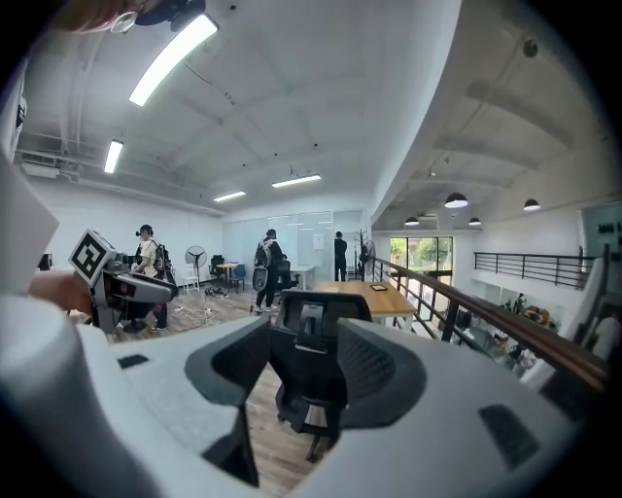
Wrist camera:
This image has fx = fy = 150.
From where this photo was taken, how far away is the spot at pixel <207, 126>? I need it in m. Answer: 2.114
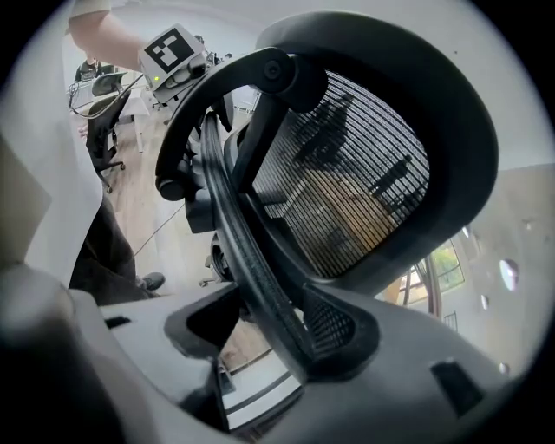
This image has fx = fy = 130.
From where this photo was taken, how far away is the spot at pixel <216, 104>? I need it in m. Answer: 0.192
